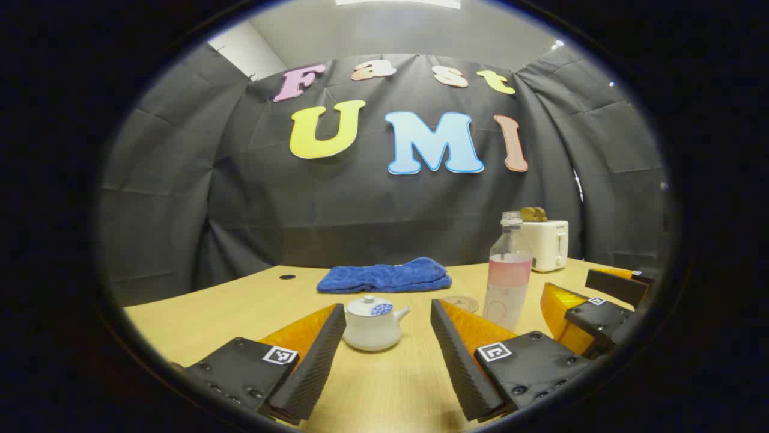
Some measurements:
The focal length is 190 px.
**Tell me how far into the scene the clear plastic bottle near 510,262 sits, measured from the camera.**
19.3 cm

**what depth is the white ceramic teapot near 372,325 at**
20.4 cm

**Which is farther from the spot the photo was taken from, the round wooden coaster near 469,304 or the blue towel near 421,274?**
The blue towel

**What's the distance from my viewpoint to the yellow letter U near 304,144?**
69.7 cm

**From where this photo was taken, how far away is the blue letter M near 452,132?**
68.0 cm

